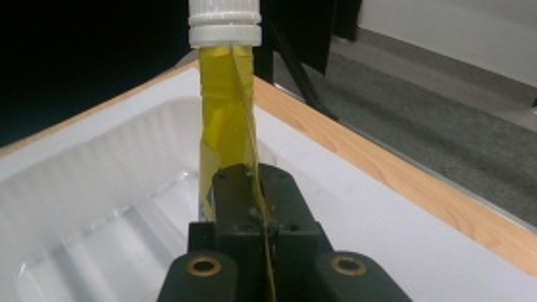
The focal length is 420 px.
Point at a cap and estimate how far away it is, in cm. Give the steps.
Location: (222, 4)
Opposite edges: (189, 4), (258, 4)
Apparent span = 258 - 189 = 69 px
True span ≈ 1.9 cm
Distance from the camera = focal length · true span / apparent span = 420 · 1.9 / 69 = 11.6 cm
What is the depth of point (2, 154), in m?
0.520
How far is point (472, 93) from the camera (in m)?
1.551
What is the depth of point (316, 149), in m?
0.465
